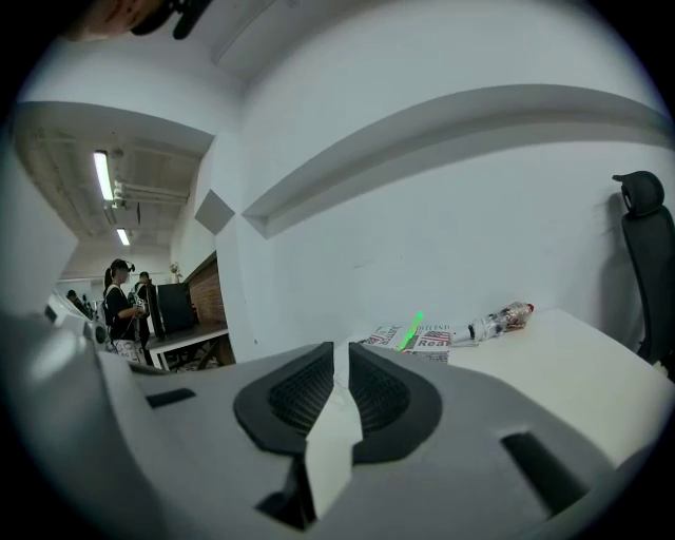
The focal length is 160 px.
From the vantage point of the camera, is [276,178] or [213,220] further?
[213,220]

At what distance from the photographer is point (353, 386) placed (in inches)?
3.44

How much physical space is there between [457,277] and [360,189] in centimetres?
50.3

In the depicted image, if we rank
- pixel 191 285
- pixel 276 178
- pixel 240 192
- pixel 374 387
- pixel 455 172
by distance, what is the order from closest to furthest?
pixel 374 387, pixel 455 172, pixel 276 178, pixel 240 192, pixel 191 285

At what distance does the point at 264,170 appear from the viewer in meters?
0.71

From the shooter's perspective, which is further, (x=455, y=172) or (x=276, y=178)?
(x=276, y=178)

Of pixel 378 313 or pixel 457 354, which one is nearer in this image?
pixel 457 354

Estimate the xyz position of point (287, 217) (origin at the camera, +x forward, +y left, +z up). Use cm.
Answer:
(85.9, 28.9, 27.7)

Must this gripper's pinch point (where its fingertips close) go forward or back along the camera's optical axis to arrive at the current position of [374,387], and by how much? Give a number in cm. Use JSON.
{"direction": "back", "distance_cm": 3.7}

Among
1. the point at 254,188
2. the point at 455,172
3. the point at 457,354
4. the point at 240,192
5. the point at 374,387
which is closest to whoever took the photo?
the point at 374,387

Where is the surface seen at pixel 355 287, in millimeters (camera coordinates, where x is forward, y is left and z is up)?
(655, -73, -87)

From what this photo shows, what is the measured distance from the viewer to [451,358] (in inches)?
12.92

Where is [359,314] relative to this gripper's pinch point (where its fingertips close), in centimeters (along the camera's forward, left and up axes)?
(54.5, -9.4, -15.1)

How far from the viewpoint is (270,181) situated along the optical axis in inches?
26.86

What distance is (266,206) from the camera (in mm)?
839

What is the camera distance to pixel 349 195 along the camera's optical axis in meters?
0.65

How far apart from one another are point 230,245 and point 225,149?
66.4 centimetres

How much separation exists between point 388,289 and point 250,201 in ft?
2.72

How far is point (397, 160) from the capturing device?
1.768ft

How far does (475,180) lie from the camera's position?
40.4 cm

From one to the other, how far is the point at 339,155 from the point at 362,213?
257 millimetres

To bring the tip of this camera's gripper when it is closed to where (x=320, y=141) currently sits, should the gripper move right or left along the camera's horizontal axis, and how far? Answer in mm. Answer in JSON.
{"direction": "left", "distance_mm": 64}

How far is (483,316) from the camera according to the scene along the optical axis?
0.41 meters

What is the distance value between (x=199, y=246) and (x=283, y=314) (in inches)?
58.72

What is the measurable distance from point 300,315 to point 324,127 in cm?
89.6

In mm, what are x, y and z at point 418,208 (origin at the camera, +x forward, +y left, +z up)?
(517, -285, 209)

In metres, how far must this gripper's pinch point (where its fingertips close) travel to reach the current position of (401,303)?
0.52
